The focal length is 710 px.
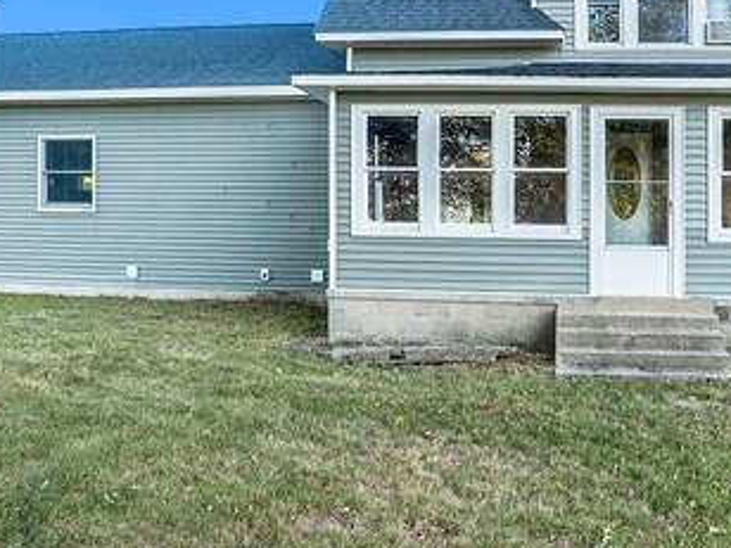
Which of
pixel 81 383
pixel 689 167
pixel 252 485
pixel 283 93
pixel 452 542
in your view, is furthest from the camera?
pixel 283 93

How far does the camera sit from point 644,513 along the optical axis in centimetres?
393

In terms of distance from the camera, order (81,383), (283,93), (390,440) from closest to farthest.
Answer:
(390,440) → (81,383) → (283,93)

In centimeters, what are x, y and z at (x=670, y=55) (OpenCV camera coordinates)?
(397, -283, 871)

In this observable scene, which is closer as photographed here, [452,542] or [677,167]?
[452,542]

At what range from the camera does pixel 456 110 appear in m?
8.25

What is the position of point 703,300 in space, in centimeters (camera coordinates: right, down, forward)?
(393, 29, 796)

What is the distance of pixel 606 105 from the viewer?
802 cm

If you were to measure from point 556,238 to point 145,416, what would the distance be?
16.2ft

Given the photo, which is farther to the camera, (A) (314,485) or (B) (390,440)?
(B) (390,440)

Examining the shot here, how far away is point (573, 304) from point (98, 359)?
5123 mm

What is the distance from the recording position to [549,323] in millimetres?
8199

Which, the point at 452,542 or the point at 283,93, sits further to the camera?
the point at 283,93

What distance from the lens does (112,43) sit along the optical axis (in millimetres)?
14483

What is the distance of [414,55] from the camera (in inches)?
364

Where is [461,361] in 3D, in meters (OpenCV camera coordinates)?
(1.07, 0.93, 7.71)

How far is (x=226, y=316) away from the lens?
415 inches

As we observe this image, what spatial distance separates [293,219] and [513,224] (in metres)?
4.75

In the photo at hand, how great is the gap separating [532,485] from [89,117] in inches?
426

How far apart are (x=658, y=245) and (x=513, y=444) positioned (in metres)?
4.25

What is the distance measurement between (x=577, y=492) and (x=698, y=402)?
103 inches

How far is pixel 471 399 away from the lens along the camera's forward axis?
245 inches

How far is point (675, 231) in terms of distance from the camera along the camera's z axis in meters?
8.04
